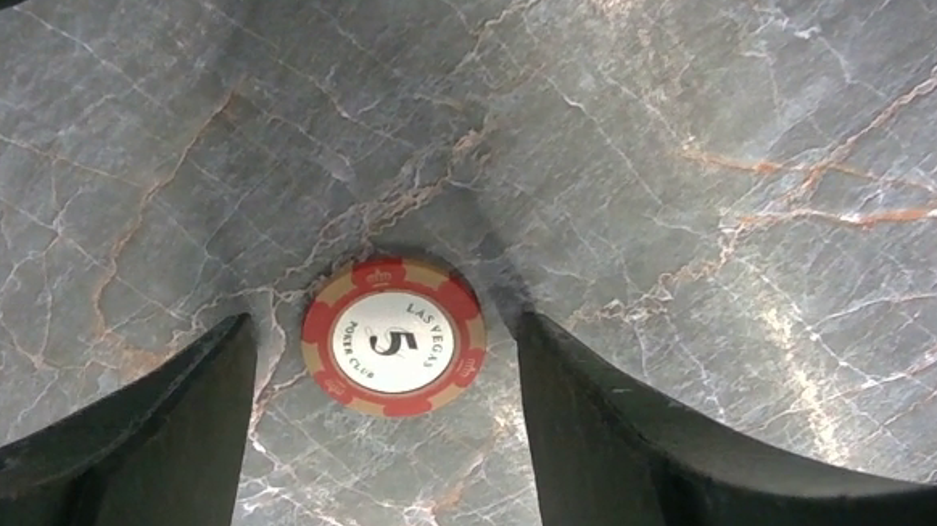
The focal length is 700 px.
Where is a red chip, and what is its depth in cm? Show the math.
Pixel: (392, 340)
Endpoints: (301, 336), (485, 336)
Size in the image = 485 - 301 = 184 px
Actual size ≈ 3.9 cm
Depth = focal length × actual size / size in the image = 700 × 3.9 / 184 = 14.8 cm
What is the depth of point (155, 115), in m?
0.129
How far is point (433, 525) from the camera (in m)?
0.179
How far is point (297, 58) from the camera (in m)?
0.125
